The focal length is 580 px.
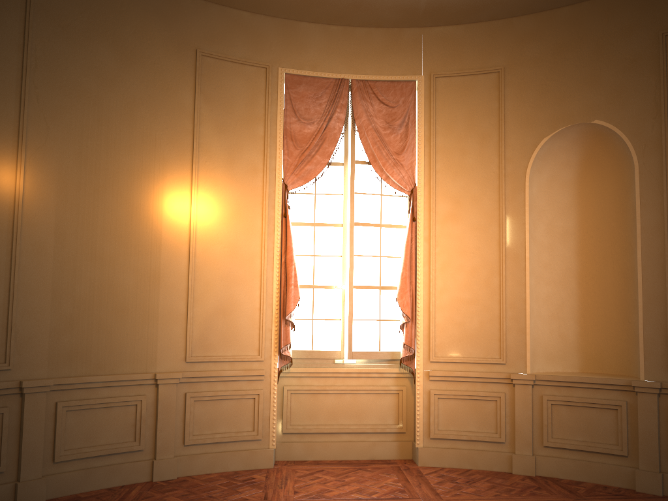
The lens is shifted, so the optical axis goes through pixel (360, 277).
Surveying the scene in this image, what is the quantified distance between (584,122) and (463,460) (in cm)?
325

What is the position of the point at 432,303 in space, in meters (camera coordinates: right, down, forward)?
(0.68, 0.25, 5.50)

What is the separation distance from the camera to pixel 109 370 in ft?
15.3

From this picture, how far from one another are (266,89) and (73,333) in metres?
2.78

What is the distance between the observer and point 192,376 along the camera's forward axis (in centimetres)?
501

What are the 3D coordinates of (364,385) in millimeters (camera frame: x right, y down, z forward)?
(42, 1064, 5702)

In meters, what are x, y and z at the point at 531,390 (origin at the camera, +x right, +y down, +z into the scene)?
(1.53, 1.01, 5.17)

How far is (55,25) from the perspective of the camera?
4475mm

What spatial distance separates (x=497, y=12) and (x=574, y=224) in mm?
2131

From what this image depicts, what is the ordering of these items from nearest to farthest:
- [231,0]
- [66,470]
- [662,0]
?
1. [66,470]
2. [662,0]
3. [231,0]

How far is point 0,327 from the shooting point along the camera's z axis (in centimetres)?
410

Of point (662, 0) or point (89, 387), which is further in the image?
point (662, 0)

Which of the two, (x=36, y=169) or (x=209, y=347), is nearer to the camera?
(x=36, y=169)

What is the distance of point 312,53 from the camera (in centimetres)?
567

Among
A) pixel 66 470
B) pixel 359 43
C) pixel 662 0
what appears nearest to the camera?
pixel 66 470

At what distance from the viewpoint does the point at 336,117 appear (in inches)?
222

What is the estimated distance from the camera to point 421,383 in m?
5.48

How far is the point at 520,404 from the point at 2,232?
438 cm

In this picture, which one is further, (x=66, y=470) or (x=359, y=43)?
(x=359, y=43)

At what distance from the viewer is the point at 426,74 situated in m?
5.70

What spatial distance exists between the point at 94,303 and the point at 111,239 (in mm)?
536

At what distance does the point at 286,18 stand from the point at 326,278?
2551 mm

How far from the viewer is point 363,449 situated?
5.62 m
